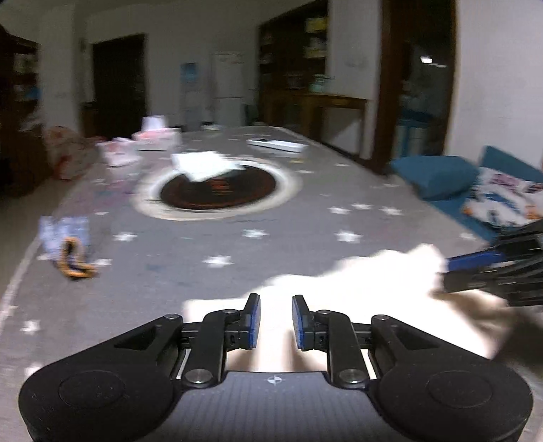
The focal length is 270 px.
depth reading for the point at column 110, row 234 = 0.33 metres
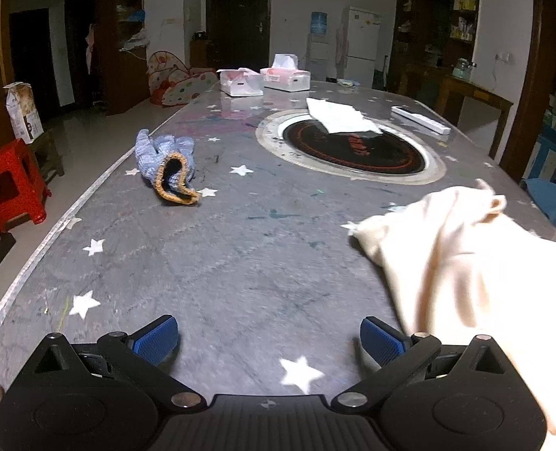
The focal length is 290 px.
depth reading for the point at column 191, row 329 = 0.16 metres
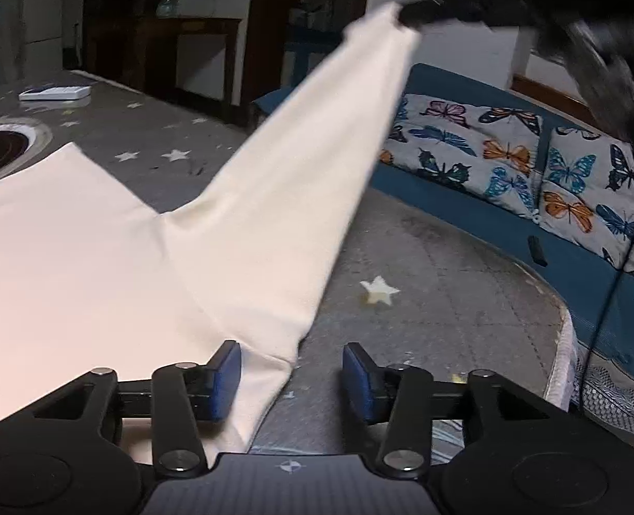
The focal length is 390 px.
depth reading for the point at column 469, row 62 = 1.48 metres
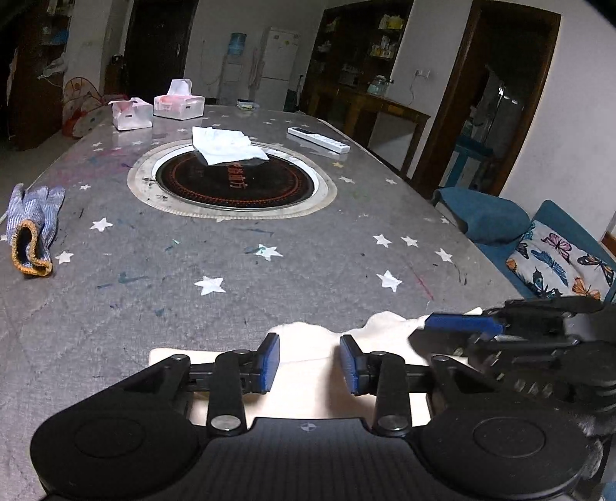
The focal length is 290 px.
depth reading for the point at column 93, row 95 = 2.28 metres
